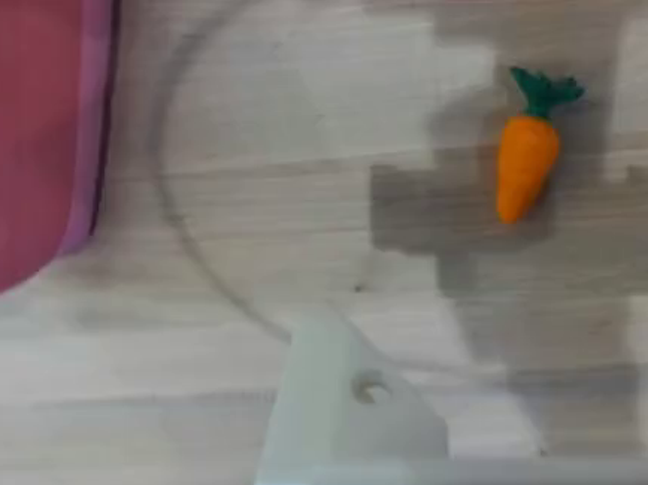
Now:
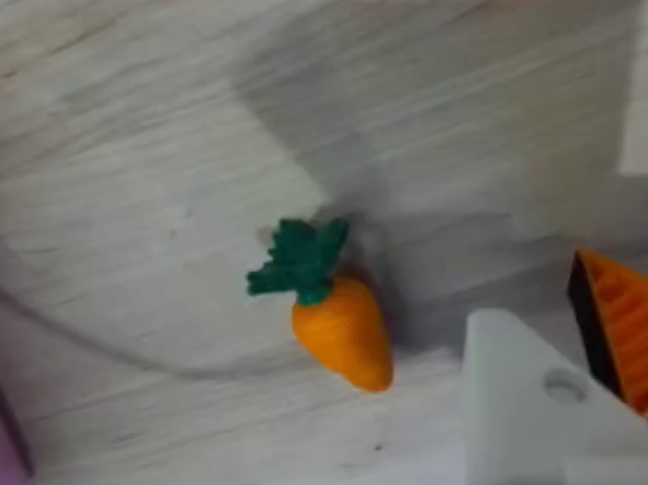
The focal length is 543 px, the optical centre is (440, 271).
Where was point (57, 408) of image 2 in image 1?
[137, 178]
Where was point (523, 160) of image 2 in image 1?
[509, 56]
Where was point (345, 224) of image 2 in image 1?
moved
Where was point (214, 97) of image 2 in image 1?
out of view
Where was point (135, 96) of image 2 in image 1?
out of view
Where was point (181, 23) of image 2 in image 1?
out of view
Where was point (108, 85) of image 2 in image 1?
out of view
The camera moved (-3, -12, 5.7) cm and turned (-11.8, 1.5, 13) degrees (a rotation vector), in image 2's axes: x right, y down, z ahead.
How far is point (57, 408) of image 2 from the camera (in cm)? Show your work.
In image 1: (137, 178)
Lens distortion: small
Corrected for the turn = (137, 178) rotated by (11.8, -1.5, -13) degrees = (77, 134)
Shift in y = 134 - 408 = -274 px
Pixels from centre = 134 - 271 = -137 px
Depth = (focal length * move down - pixels from centre * move ahead) / shift = (543 * (-12) - (-137) * 5.7) / (-274) = (-6516 - (-780.9)) / (-274) = -5735.1 / (-274) = 20.9 cm
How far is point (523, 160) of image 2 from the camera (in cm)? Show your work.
In image 1: (509, 56)
Lens distortion: small
Corrected for the turn = (509, 56) rotated by (11.8, -1.5, -13) degrees = (432, -96)
Shift in y = -96 - 160 = -256 px
Pixels from centre = -96 - 271 = -367 px
Depth = (focal length * move down - pixels from centre * move ahead) / shift = (543 * (-12) - (-367) * 5.7) / (-256) = (-6516 - (-2091.9)) / (-256) = -4424.1 / (-256) = 17.3 cm
